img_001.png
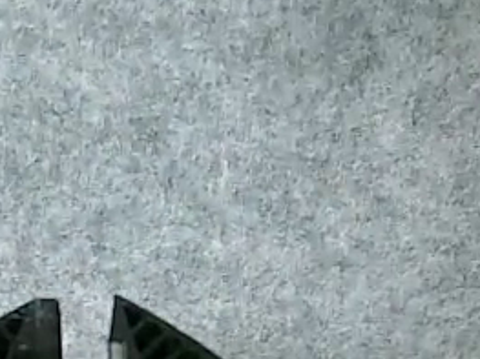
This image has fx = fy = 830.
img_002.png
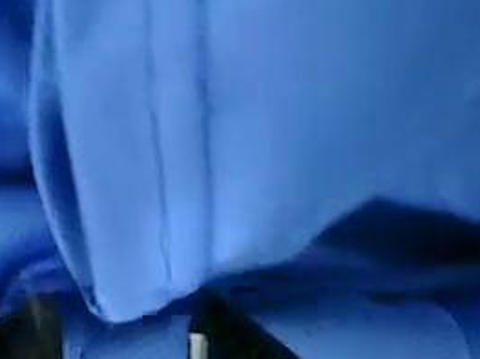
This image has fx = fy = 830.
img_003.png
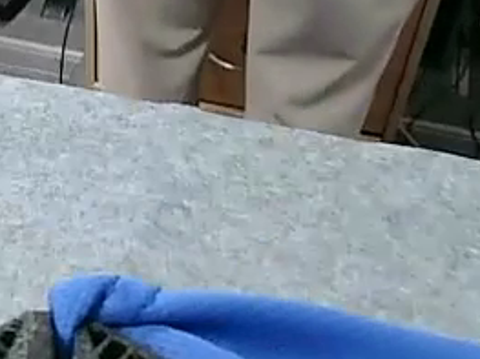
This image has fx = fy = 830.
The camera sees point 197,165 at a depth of 22.7 inches.
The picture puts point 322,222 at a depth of 21.3 inches.
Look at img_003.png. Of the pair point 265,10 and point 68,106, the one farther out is point 265,10.
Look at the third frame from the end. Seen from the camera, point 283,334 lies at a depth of 9.9 inches.
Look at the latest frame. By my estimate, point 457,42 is 64.4 inches from the camera.
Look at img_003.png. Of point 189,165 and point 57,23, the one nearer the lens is point 189,165.
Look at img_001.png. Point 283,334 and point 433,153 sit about 2.6 inches from each other.
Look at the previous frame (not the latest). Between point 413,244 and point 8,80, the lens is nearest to point 8,80.
